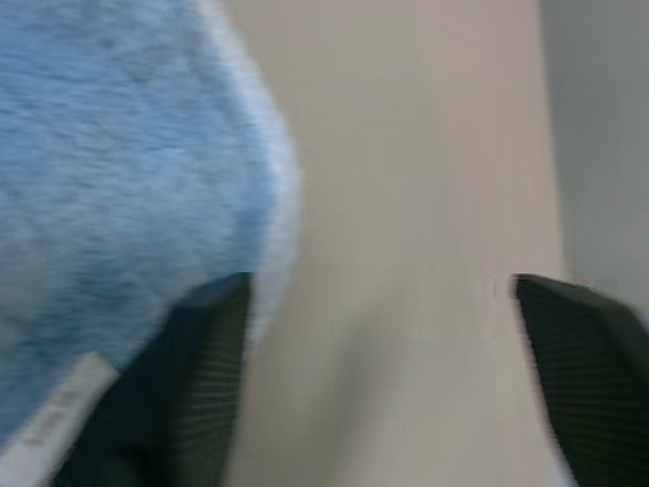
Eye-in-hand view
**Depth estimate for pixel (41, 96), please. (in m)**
0.087 m

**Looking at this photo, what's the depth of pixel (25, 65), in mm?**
85 mm

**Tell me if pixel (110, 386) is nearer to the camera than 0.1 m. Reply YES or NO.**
YES

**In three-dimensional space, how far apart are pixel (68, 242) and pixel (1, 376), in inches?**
1.0 in

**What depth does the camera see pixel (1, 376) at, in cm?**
8.3 cm

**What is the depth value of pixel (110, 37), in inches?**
3.7 in

